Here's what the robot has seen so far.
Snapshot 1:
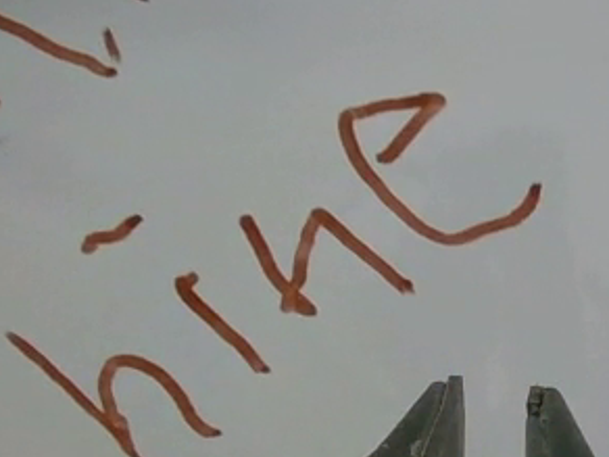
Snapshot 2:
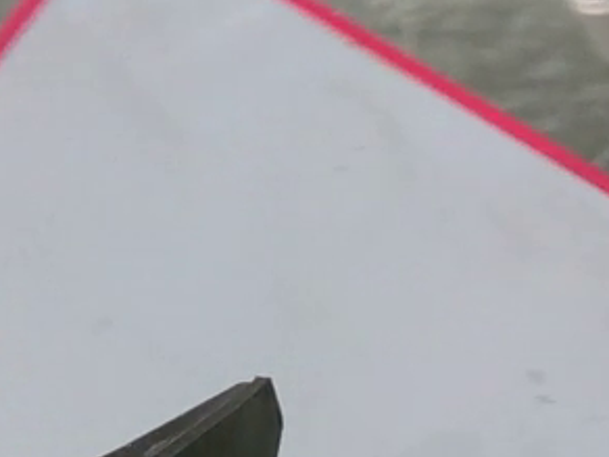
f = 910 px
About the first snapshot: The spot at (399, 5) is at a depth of 216 millimeters.
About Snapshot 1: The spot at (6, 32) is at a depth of 237 millimeters.
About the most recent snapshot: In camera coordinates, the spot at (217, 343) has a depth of 307 millimeters.
